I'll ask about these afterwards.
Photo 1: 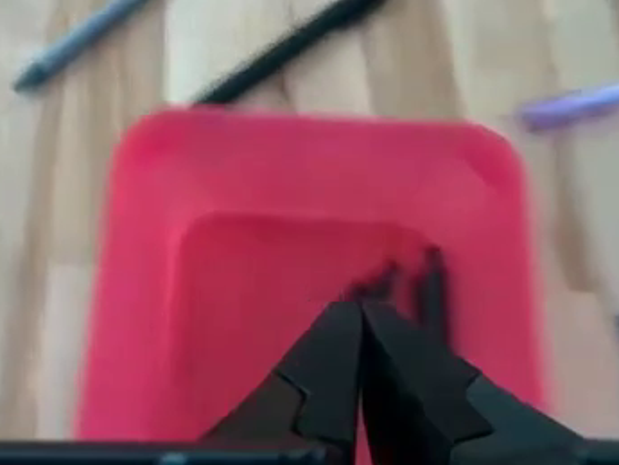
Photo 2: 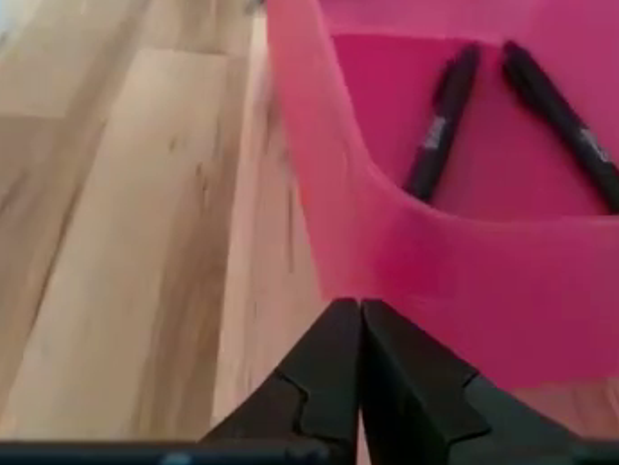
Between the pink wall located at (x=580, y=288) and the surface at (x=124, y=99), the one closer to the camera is the pink wall located at (x=580, y=288).
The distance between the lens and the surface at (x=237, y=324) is 0.147m.
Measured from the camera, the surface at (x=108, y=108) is 0.202m away.
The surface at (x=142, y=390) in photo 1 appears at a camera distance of 0.216m.
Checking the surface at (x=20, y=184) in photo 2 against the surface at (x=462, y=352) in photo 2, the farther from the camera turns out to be the surface at (x=20, y=184) in photo 2.
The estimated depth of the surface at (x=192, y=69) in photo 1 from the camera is 0.274m.
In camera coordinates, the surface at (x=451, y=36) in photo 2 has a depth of 0.260m.
